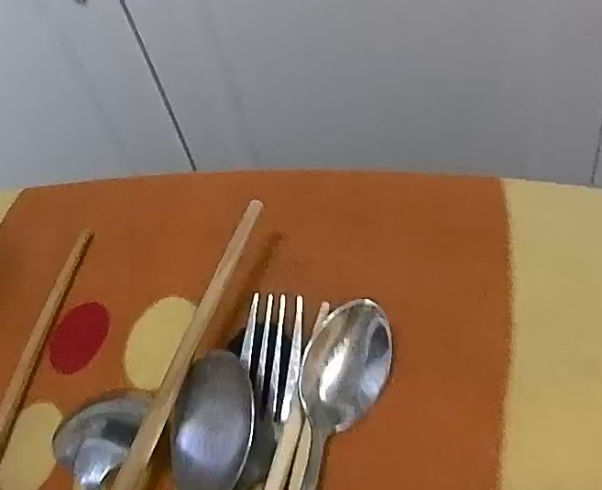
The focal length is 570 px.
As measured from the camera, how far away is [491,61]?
18.85 inches

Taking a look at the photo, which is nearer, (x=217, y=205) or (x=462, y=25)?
(x=217, y=205)

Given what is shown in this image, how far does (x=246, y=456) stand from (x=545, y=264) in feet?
0.443

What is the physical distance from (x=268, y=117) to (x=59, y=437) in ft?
1.485

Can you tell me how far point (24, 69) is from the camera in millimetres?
579

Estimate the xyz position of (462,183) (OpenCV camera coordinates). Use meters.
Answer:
(0.072, -0.030, 0.245)

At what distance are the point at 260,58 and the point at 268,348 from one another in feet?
1.337

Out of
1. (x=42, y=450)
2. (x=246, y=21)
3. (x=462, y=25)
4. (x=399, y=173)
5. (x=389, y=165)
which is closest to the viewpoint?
(x=42, y=450)

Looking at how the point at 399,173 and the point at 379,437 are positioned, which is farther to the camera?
the point at 399,173

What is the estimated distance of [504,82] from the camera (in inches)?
19.32

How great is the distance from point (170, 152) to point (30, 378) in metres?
0.469

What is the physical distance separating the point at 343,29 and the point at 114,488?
443 mm

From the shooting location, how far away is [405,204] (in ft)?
0.793

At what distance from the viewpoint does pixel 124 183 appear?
0.292 metres

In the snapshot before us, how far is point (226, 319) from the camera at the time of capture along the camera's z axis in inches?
8.45

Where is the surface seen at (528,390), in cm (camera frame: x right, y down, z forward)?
(7.7, 4.4, 17.4)

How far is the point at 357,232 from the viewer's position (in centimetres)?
23.4

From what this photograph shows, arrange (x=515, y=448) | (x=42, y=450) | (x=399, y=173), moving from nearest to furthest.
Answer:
(x=515, y=448)
(x=42, y=450)
(x=399, y=173)

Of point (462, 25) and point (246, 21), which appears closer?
point (462, 25)

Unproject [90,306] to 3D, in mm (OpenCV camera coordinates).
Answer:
(-92, 25, 234)

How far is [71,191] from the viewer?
0.299 meters

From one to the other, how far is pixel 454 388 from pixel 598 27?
40.4cm

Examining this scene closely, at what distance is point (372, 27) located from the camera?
1.588ft
